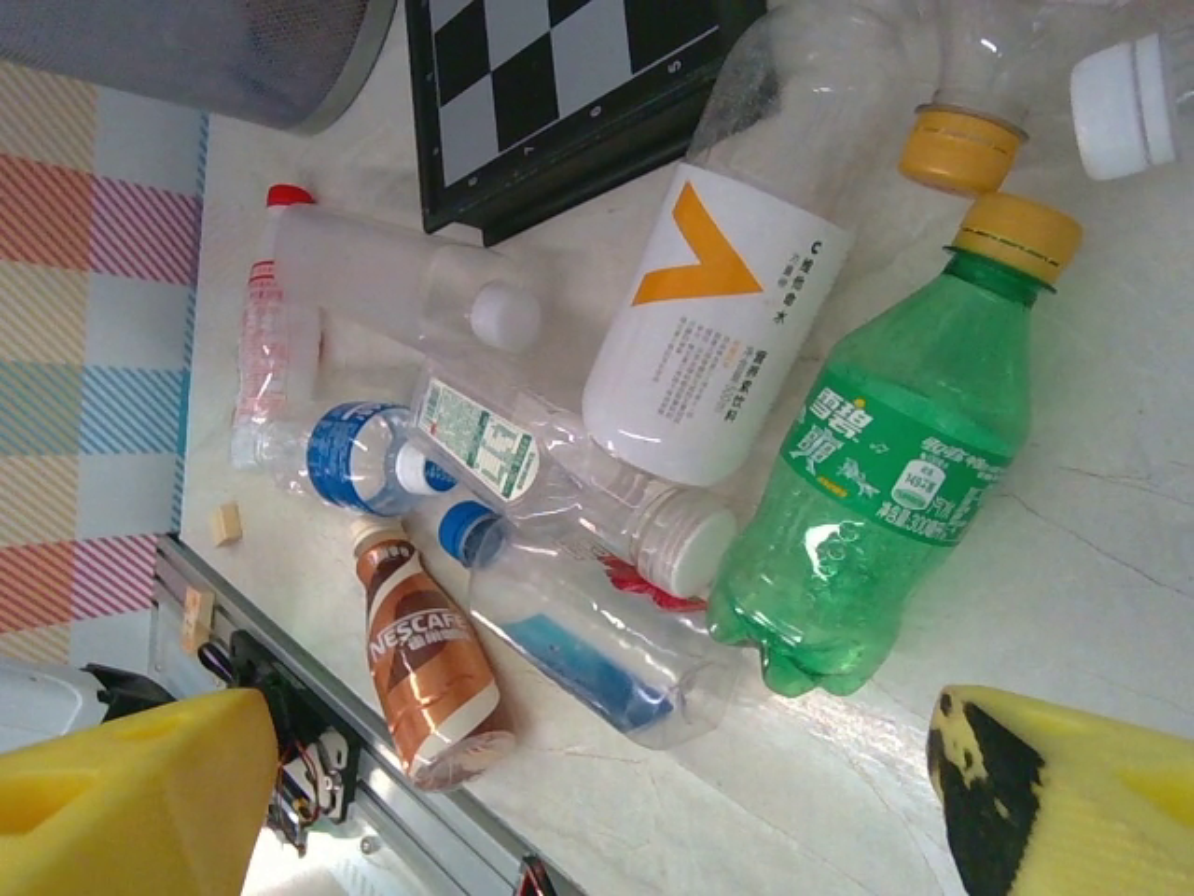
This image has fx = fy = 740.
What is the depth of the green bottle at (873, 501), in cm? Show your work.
Physical size ≈ 16.1 cm
Edge pixels: (790, 695), (1006, 194)
Size in pixels = √((1006 − 790)² + (695 − 194)²) = 546 px
Depth = focal length × physical size ÷ size in pixels = 740 × 16.1 ÷ 546 = 21.8 cm
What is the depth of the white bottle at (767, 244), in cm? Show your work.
Physical size ≈ 6.0 cm
Edge pixels: (666, 201), (836, 274)
Size in pixels = √((836 − 666)² + (274 − 201)²) = 185 px
Depth = focal length × physical size ÷ size in pixels = 740 × 6.0 ÷ 185 = 24.0 cm
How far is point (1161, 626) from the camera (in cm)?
21.0
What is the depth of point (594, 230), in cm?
35.3
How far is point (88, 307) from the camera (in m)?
0.677
